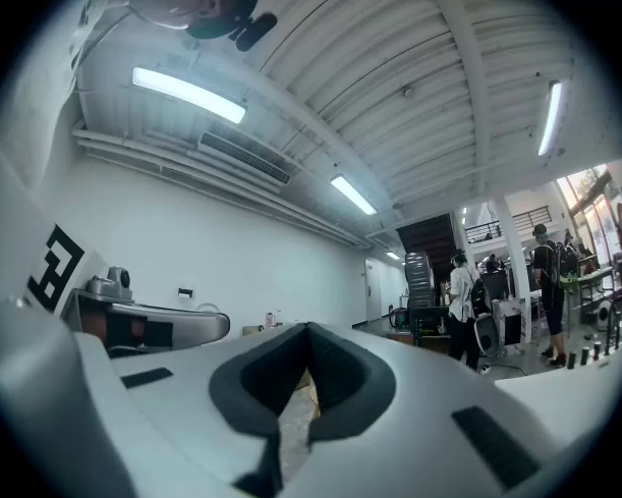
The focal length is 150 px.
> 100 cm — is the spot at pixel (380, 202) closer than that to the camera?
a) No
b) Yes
a
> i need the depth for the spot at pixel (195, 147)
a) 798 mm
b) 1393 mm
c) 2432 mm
b
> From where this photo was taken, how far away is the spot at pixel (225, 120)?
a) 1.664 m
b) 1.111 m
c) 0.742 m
b
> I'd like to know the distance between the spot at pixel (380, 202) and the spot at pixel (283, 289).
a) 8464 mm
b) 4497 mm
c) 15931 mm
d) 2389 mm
d
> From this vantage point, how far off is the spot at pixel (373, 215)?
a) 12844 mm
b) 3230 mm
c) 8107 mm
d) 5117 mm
b
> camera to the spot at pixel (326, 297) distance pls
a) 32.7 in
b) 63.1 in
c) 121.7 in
c
